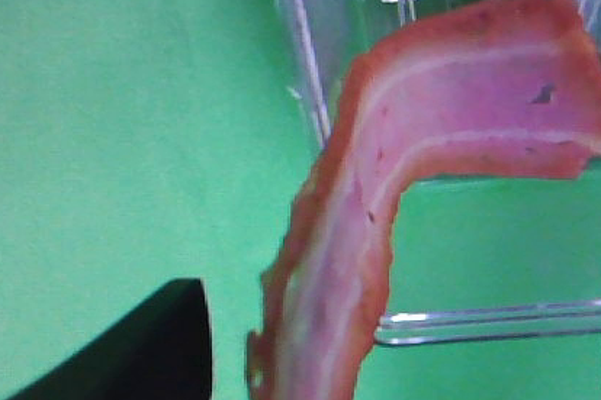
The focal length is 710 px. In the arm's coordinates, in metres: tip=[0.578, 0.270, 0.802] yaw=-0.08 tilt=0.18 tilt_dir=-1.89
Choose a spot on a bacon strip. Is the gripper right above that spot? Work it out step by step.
Bacon strip: pixel (491, 86)
Where the gripper would land: (414, 146)
Error right in the picture ≈ 0.018 m
Error up in the picture ≈ 0.013 m
Picture right, in the arm's axes = (cos(yaw), sin(yaw)) = (cos(-0.08), sin(-0.08)) = (0.997, -0.080)
Picture up, in the arm's axes = (-sin(yaw), cos(yaw)) = (0.080, 0.997)
Move = error right × picture right + error up × picture up = 0.018 × (0.997, -0.080) + 0.013 × (0.080, 0.997) = (0.019, 0.012) m
Target = tip + move = (0.578, 0.270) + (0.019, 0.012) = (0.597, 0.282) m
Distance to move = √(0.019² + 0.012²) = 0.022 m
Lined up (within 0.02 m)? 0.022 ≥ 0.02, so no
